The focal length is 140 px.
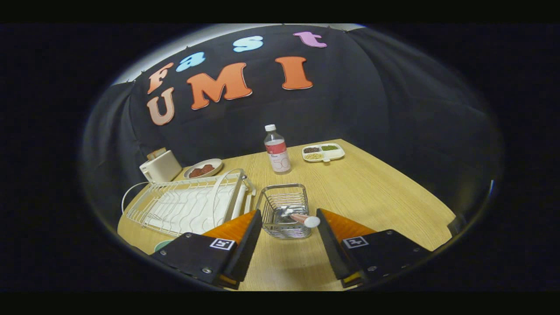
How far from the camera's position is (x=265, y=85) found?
621 mm

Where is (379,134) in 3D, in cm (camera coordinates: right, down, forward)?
(59.1, -20.1, 73.3)

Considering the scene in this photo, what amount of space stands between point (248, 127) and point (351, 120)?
56.5 cm

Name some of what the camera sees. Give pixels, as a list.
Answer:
- white wire dish rack [188, 203]
- silver wire basket [283, 208]
- white toaster [160, 167]
- spoon [302, 217]
- plate [162, 246]
- clear bottle [277, 150]

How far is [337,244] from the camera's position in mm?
76

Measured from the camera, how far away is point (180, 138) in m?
0.723

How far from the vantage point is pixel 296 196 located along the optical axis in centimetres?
29.6

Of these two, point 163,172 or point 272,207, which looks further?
point 163,172

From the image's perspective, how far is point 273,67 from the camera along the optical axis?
1.878ft

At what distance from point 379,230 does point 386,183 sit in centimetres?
16.7

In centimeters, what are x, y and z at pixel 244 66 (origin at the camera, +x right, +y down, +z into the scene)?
(-20.4, -57.4, 56.0)

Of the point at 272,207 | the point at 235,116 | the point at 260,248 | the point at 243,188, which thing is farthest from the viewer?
the point at 235,116

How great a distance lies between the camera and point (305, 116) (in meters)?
0.698

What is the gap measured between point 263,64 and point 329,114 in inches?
18.50

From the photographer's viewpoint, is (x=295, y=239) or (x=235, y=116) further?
(x=235, y=116)

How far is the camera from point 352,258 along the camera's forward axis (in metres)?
0.054

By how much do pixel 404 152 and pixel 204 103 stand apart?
4.453 feet

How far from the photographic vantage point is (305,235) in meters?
0.223
